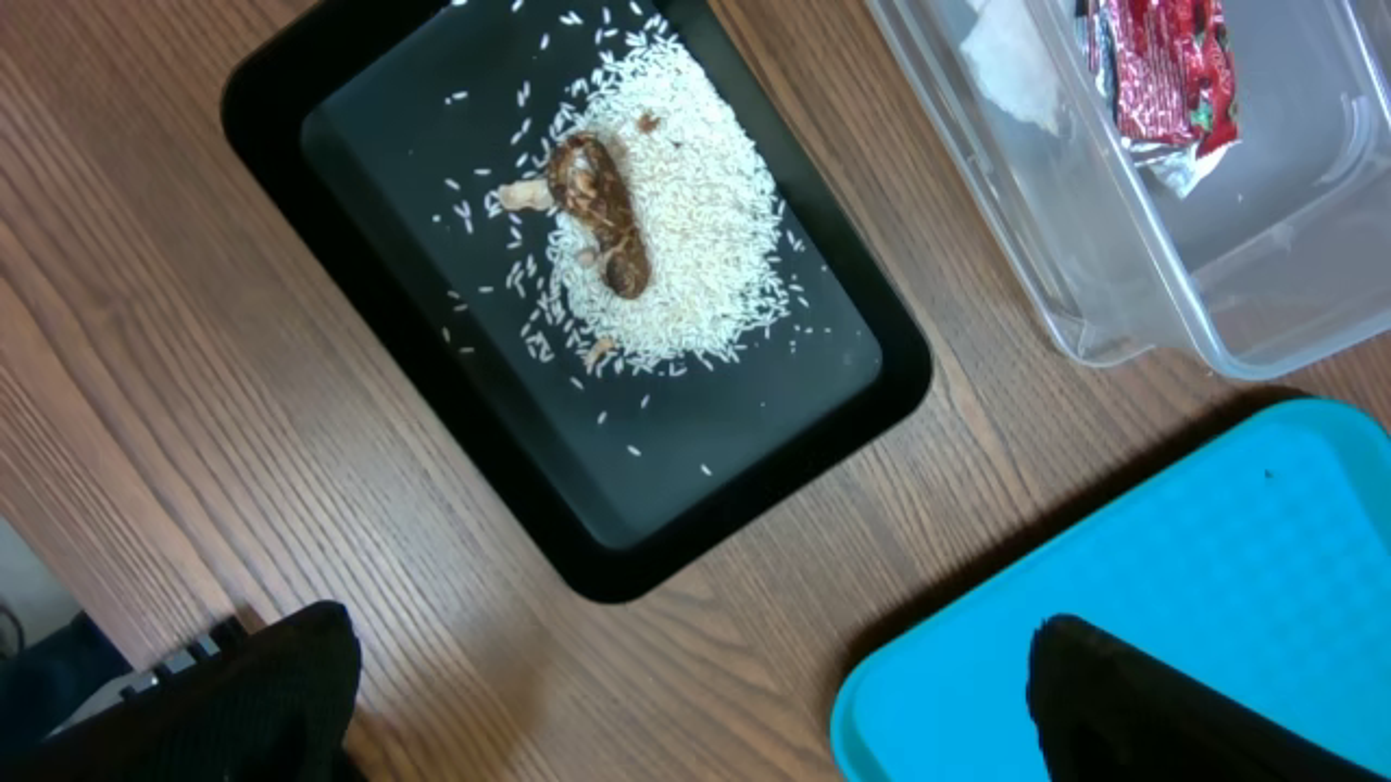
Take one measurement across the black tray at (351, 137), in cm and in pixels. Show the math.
True size ≈ 20.5 cm
Edges: (396, 356), (769, 104)
Size in the image = √((769 − 396)² + (356 − 104)²) = 450 px
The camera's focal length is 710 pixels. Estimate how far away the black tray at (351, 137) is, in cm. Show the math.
Depth = focal length × true size ÷ size in the image = 710 × 20.5 ÷ 450 = 32.3 cm
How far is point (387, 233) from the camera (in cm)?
31.9
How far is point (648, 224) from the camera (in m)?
0.32
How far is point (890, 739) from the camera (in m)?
0.36
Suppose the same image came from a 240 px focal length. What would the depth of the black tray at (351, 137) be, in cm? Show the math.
Depth = focal length × true size ÷ size in the image = 240 × 20.5 ÷ 450 = 10.9 cm
